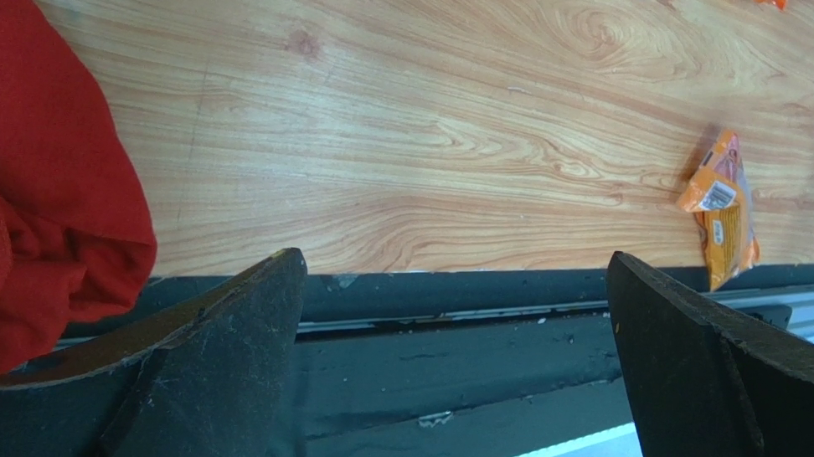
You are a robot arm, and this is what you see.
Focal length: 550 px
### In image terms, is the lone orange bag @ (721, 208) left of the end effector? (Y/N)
N

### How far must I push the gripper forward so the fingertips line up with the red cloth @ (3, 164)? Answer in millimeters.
41 mm from the fingertips.

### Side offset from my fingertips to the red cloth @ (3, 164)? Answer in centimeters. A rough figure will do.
Probably 15 cm to the left.

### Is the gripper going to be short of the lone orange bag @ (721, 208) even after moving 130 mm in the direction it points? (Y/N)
Y

